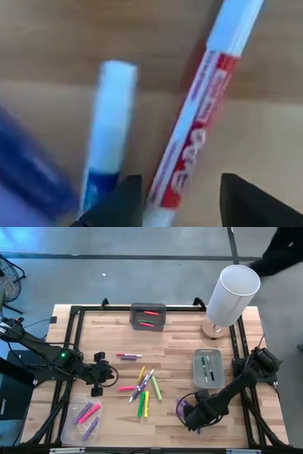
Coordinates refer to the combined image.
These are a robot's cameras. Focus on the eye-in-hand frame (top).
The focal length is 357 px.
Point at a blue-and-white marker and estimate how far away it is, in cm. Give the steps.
Position in the image: (108, 132)
Endpoints: (91, 137), (127, 142)
Size in pixels = √((127 − 91)² + (142 − 137)²) = 36 px
True size ≈ 1.1 cm
Depth = focal length × true size ÷ size in pixels = 357 × 1.1 ÷ 36 = 10.9 cm
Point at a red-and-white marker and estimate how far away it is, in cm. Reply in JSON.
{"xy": [205, 104], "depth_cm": 10.7}
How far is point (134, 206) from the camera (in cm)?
8.3
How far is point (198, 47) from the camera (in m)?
0.106
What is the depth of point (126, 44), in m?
0.103
